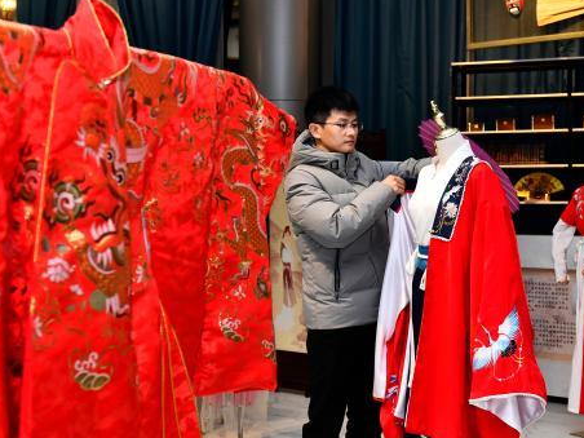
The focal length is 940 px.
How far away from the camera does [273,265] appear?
4.57m

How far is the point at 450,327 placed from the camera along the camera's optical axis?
2.56 metres

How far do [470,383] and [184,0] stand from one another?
5.67 meters

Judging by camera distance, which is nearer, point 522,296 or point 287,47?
point 522,296

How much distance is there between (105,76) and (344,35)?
21.6ft

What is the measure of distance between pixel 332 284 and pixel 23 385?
2009 millimetres

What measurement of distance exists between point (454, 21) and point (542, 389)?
16.9 feet

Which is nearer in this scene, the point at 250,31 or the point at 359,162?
the point at 359,162

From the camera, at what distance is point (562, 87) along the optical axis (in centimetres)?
676

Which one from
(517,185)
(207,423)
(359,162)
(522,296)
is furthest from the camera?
(517,185)

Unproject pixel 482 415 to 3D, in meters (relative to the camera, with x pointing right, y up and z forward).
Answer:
(0.51, -0.53, 2.55)

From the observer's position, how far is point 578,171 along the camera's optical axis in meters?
6.52

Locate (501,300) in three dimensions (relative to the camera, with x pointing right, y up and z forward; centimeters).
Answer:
(55, -21, 246)

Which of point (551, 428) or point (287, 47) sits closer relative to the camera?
point (551, 428)

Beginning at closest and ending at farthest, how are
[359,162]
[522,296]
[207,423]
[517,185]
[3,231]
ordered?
[3,231] < [522,296] < [359,162] < [207,423] < [517,185]

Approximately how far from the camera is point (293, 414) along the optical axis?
5.22 meters

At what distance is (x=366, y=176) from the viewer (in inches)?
123

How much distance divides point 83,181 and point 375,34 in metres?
6.60

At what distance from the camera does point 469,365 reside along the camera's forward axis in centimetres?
255

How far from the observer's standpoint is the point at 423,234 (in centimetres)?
271

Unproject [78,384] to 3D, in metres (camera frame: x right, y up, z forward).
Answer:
(-0.23, -0.18, 1.03)

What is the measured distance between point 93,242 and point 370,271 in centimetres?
201

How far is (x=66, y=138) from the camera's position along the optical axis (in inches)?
39.9
